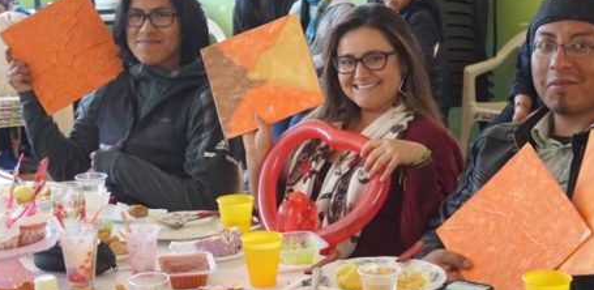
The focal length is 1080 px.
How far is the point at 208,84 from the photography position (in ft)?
10.7

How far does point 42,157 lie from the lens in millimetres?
3453

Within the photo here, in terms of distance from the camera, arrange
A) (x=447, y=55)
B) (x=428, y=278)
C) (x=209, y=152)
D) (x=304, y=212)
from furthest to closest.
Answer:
(x=447, y=55) → (x=209, y=152) → (x=304, y=212) → (x=428, y=278)

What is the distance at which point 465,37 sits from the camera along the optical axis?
6161 mm

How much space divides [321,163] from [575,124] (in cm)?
72

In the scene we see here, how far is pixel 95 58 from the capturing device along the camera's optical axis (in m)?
3.20

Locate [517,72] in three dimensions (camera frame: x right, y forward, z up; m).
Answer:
(1.00, 4.91, 0.33)

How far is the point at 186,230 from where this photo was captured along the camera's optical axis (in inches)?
107

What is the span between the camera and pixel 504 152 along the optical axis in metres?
2.52

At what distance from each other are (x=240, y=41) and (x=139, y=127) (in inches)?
25.0

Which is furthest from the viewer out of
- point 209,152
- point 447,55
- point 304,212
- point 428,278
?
point 447,55

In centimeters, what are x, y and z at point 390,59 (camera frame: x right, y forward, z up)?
(25, 284, 22)

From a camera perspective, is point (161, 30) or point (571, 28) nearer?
point (571, 28)

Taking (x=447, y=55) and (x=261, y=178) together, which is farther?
(x=447, y=55)

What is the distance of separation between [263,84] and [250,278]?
69 cm

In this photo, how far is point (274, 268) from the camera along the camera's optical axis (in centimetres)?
230

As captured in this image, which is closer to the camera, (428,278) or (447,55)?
(428,278)

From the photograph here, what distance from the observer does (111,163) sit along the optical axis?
10.5 ft

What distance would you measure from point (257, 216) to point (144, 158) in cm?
65

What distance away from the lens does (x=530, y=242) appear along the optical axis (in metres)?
2.19

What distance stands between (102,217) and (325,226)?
0.58 meters

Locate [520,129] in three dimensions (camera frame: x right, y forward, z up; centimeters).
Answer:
(52, 251, 3)

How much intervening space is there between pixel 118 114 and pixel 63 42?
36cm
